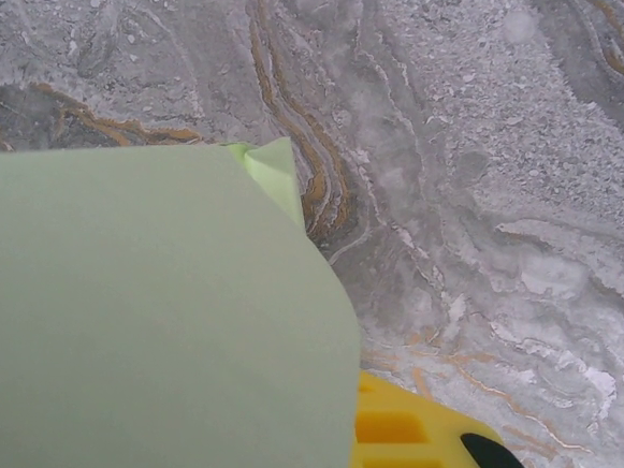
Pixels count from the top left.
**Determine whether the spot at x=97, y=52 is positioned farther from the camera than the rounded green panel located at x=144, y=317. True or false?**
true

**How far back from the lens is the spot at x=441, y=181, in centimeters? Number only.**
15.3

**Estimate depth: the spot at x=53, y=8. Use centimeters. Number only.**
14.8

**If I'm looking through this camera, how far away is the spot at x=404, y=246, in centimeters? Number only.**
15.3

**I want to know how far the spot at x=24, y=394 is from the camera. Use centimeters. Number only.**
4.3

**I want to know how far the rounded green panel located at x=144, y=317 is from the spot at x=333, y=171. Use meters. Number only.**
0.108

